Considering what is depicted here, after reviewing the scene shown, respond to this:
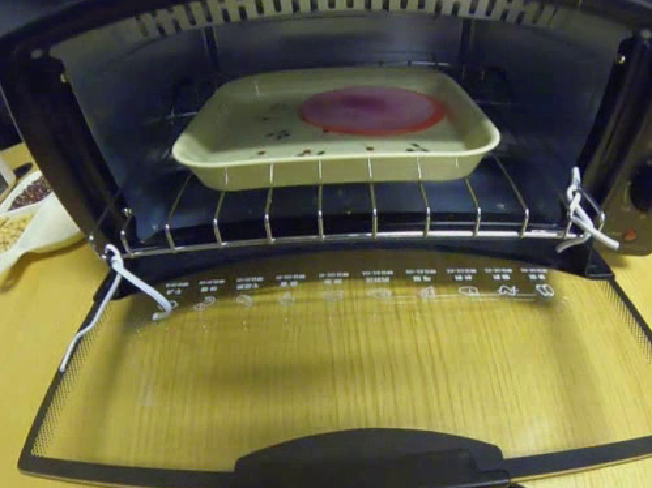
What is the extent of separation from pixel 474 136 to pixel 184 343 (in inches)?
7.58

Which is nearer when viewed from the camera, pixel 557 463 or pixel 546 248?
pixel 557 463

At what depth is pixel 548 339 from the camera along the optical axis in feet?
0.667

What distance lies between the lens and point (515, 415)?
6.69 inches

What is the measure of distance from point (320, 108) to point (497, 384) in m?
0.197

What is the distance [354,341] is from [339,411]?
44 millimetres

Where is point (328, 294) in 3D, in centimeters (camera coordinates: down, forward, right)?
(3.2, 23.5, 0.1)

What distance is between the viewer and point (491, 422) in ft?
0.552

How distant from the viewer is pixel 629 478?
0.135m

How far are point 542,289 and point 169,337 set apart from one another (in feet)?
0.714

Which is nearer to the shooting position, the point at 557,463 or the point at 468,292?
the point at 557,463

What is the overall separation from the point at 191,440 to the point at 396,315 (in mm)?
127

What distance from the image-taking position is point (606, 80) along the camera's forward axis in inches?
6.03

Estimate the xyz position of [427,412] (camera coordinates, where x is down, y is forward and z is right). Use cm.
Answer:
(8.6, 17.4, 4.6)

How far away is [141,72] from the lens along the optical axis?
21.8cm

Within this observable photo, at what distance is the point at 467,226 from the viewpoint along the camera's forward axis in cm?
20.2

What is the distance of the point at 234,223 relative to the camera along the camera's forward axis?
21.1 centimetres

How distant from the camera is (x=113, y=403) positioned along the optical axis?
0.617 ft

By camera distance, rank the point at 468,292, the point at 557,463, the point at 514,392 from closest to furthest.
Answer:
the point at 557,463, the point at 514,392, the point at 468,292

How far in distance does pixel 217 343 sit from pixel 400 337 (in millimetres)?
95

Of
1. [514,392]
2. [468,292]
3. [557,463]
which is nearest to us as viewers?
[557,463]

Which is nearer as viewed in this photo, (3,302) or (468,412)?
(468,412)

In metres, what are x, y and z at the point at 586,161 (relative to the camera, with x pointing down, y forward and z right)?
(-0.057, 0.185, 0.126)
